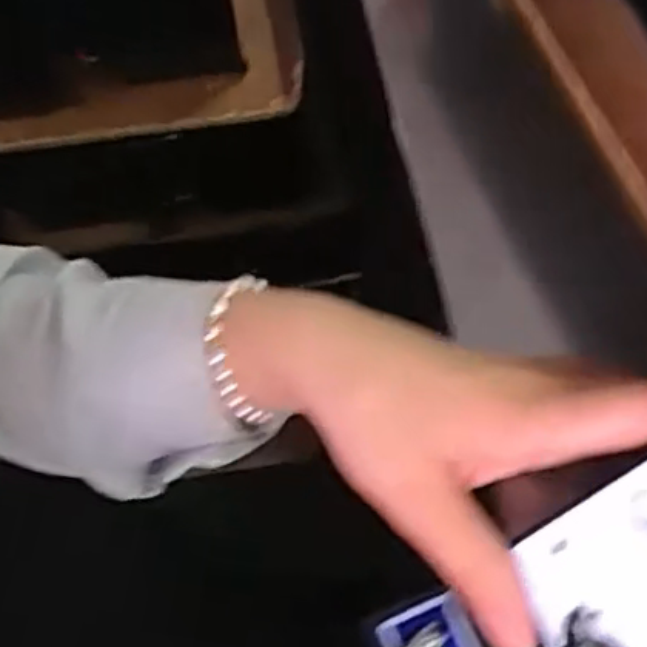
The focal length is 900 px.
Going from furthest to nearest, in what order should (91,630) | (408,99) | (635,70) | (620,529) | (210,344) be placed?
(408,99) > (91,630) > (635,70) > (210,344) > (620,529)

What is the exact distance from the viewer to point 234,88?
1.710 feet

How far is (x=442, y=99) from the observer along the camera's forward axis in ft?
1.77

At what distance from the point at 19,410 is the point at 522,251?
1.031 feet

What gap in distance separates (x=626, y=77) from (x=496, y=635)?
10.56 inches

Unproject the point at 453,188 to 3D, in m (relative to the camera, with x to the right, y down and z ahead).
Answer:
(0.081, -0.083, 0.551)

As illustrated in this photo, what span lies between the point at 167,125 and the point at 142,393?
217mm

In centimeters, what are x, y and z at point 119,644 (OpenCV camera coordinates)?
(-10.4, 16.4, 48.3)

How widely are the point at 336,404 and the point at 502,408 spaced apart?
0.06 m

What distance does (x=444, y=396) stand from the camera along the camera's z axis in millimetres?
297

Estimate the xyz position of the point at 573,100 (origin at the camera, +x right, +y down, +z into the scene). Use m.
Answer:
(0.121, -0.108, 0.425)

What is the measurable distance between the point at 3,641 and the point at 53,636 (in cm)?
2.4

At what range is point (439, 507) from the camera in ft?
0.97

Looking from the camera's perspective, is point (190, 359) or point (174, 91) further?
point (174, 91)

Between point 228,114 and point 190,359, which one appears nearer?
point 190,359

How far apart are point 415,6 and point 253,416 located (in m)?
0.30

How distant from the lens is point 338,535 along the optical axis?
1.613ft

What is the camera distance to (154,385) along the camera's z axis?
34.9cm

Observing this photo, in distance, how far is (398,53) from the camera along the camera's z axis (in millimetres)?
537

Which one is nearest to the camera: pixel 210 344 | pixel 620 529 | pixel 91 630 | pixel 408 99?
pixel 620 529

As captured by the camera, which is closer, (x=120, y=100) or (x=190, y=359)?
(x=190, y=359)

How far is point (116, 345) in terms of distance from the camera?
348 millimetres

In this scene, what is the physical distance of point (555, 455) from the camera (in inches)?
11.26
